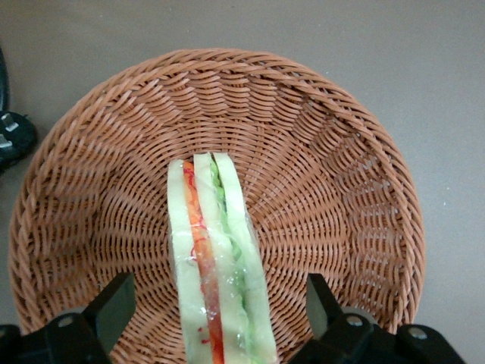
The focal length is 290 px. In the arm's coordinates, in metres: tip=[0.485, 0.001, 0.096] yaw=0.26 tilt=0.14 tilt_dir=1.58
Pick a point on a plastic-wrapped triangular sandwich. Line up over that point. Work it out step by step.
Plastic-wrapped triangular sandwich: pixel (220, 266)
Where the gripper would land: (222, 280)
Error right in the image ~ -0.001 m
Error up in the image ~ 0.008 m
Image right, in the arm's axes = (cos(yaw), sin(yaw)) = (cos(0.26), sin(0.26)) = (0.966, 0.257)
Image up, in the arm's axes = (-sin(yaw), cos(yaw)) = (-0.257, 0.966)
Move = error right * image right + error up * image up = -0.001 * (0.966, 0.257) + 0.008 * (-0.257, 0.966) = (-0.003, 0.007) m
Goal = tip + move = (0.485, 0.001) + (-0.003, 0.007) = (0.482, 0.008) m
Distance to move = sqrt((-0.003)**2 + 0.007**2) = 0.008 m
Lined up before the move (within 0.02 m)? 0.008 < 0.02, so yes
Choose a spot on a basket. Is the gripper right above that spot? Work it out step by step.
Basket: pixel (357, 189)
Where the gripper would land: (222, 280)
Error right in the image ~ 0.104 m
Error up in the image ~ 0.046 m
Image right, in the arm's axes = (cos(yaw), sin(yaw)) = (cos(0.26), sin(0.26)) = (0.966, 0.257)
Image up, in the arm's axes = (-sin(yaw), cos(yaw)) = (-0.257, 0.966)
Move = error right * image right + error up * image up = 0.104 * (0.966, 0.257) + 0.046 * (-0.257, 0.966) = (0.089, 0.071) m
Goal = tip + move = (0.485, 0.001) + (0.089, 0.071) = (0.574, 0.072) m
Distance to move = sqrt(0.089**2 + 0.071**2) = 0.114 m
Lined up (within 0.02 m)? 0.114 >= 0.02, so no
